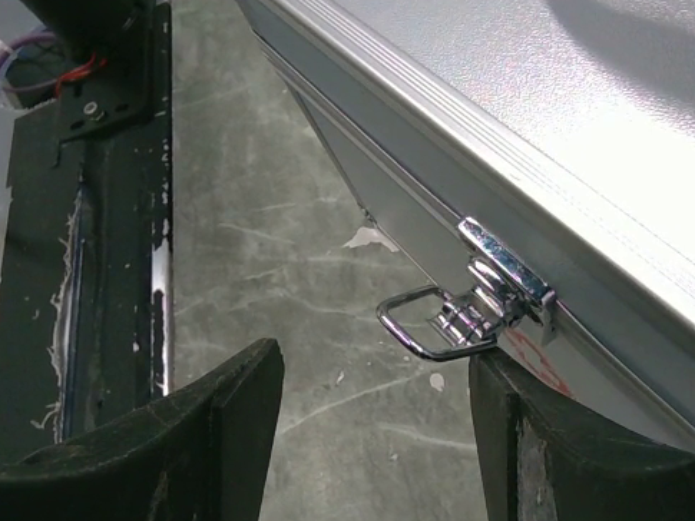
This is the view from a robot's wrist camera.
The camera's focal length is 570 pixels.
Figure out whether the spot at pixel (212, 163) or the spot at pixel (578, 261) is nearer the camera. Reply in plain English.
The spot at pixel (578, 261), it seems.
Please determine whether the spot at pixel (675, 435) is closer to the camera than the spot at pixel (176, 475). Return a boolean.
false
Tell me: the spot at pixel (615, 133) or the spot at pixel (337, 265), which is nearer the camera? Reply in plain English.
The nearer one is the spot at pixel (615, 133).
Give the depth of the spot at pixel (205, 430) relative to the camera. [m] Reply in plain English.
0.088 metres from the camera.
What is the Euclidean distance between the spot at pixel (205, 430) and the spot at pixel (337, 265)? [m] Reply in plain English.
roughly 0.210 metres
